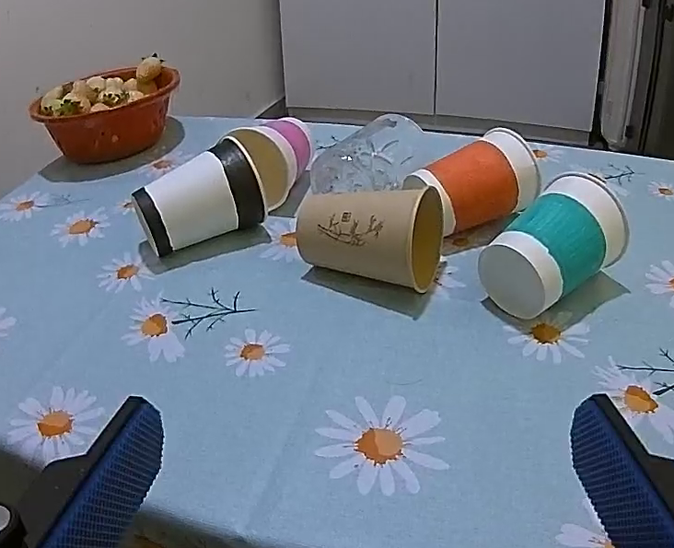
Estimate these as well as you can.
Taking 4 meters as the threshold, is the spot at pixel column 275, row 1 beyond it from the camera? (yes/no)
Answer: no
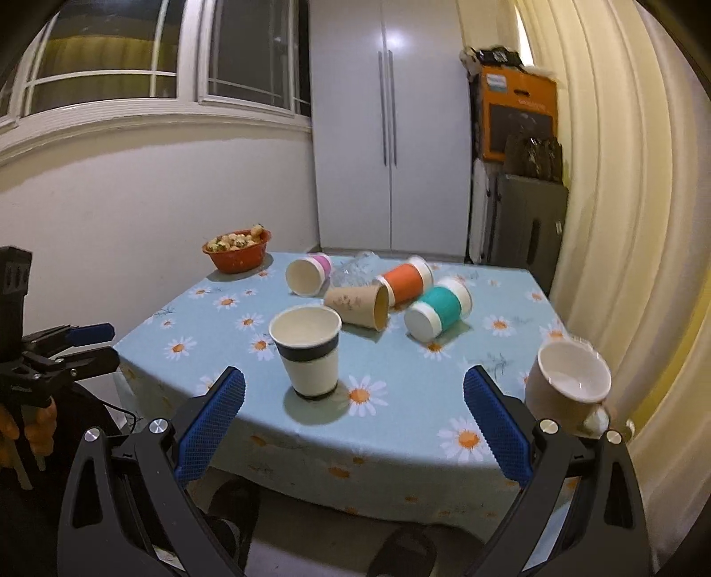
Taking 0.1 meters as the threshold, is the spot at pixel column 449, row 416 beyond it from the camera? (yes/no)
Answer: yes
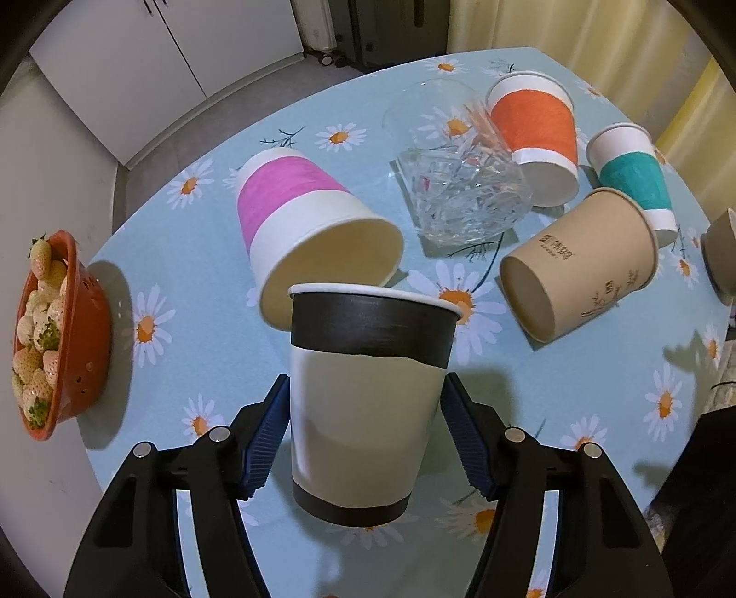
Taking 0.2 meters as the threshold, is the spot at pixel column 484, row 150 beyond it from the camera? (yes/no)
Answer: no
